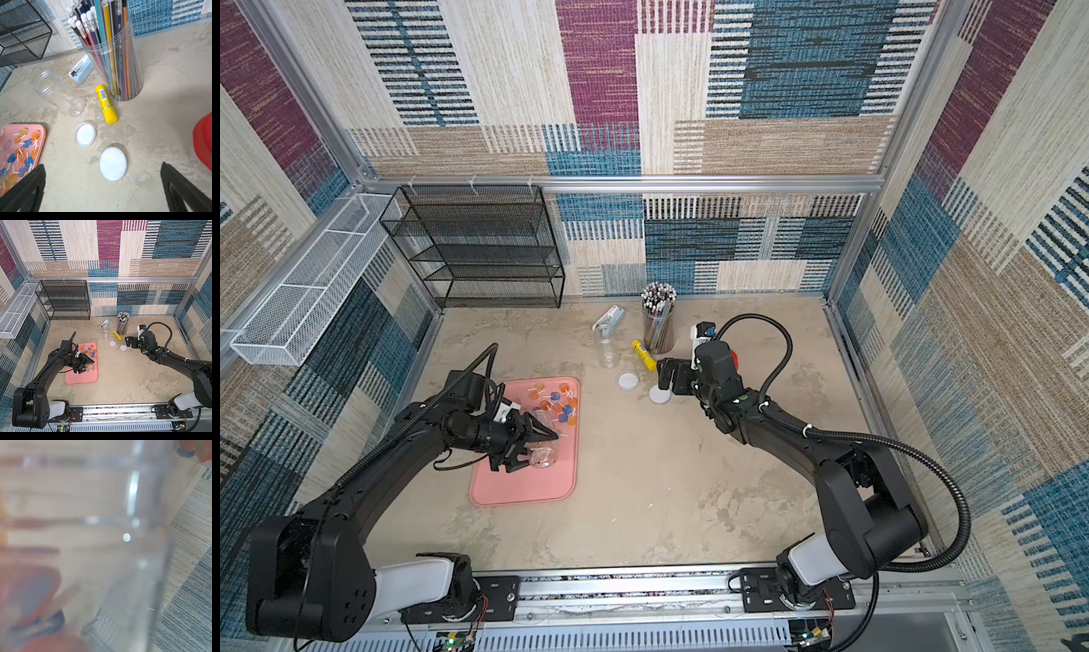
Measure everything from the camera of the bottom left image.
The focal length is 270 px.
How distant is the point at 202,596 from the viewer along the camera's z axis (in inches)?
31.04

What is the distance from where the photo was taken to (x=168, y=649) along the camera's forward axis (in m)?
0.800

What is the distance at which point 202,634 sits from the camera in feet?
2.568

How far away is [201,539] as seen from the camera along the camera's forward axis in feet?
2.618

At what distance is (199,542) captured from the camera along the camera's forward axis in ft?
2.621
